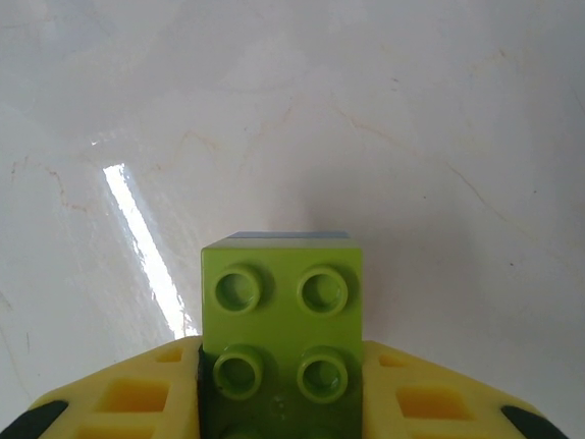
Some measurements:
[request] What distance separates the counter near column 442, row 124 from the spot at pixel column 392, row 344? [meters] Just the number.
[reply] 0.081
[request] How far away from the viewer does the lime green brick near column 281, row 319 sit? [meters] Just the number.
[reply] 0.074
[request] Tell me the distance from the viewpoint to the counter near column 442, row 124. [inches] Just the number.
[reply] 5.6
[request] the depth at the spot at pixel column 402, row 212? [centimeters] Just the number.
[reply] 14.5
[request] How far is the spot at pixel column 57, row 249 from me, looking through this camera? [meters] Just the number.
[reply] 0.155
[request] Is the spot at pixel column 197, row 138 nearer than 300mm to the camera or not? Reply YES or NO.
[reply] YES
